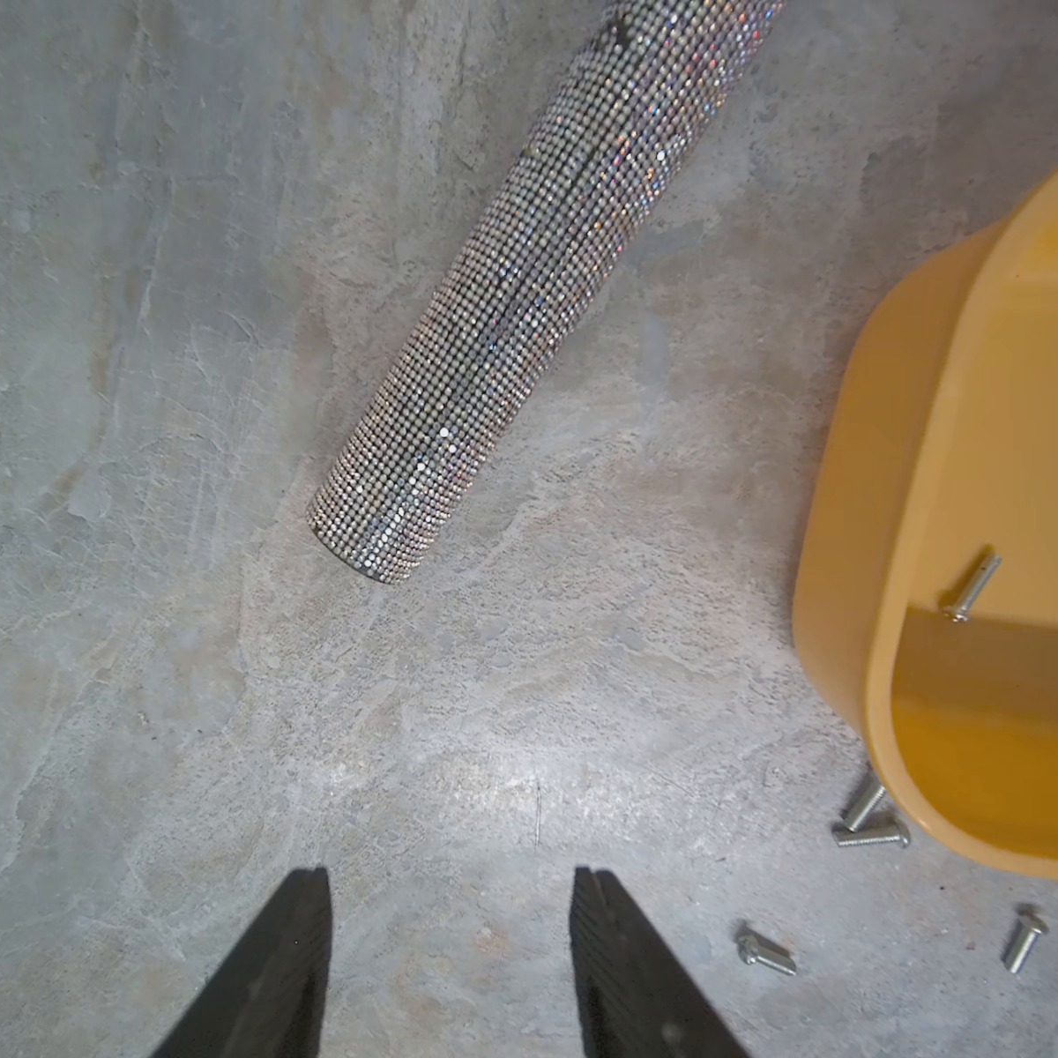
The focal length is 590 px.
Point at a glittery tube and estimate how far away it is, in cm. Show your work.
Pixel: (644, 85)
Edges: (477, 225), (591, 300)
Size in pixels = sqrt((591 - 477)^2 + (300 - 225)^2) = 136 px
True size ≈ 3.6 cm
Depth = focal length * true size / size in pixels = 590 * 3.6 / 136 = 15.6 cm
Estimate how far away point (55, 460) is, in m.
0.209
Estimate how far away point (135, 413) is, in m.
0.204
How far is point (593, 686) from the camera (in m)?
0.213
